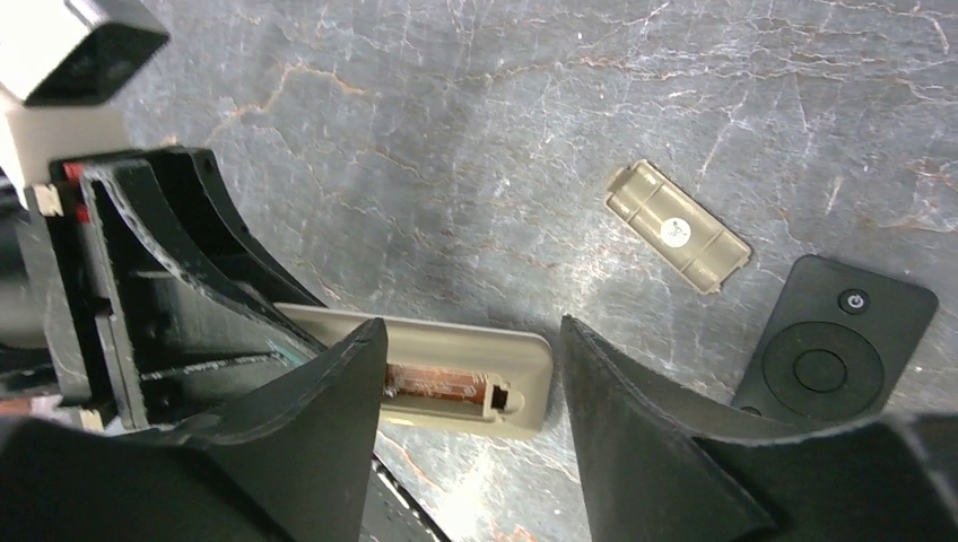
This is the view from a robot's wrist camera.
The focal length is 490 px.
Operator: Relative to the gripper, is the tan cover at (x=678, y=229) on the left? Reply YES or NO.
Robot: NO
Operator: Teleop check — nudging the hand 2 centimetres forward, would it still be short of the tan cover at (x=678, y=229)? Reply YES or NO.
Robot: YES
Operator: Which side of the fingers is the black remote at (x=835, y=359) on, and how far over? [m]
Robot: Probably 0.117 metres right.
